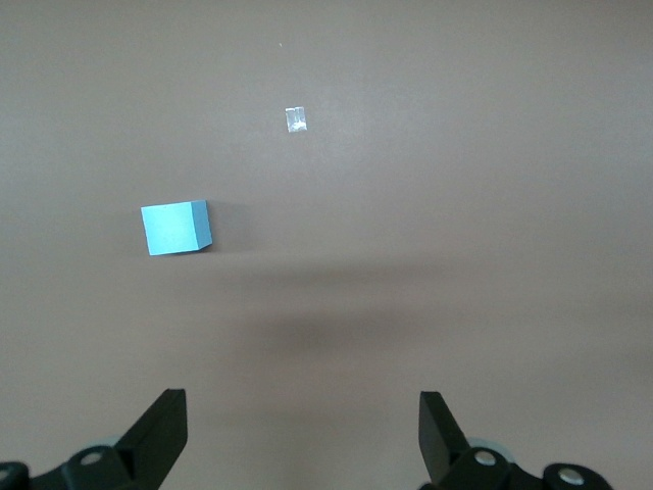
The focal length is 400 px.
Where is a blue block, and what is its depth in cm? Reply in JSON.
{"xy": [178, 227], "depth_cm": 47.5}
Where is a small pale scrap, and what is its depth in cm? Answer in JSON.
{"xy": [296, 117], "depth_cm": 50.7}
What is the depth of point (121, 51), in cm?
49.4
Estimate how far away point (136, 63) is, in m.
0.50
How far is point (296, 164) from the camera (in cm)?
51.8
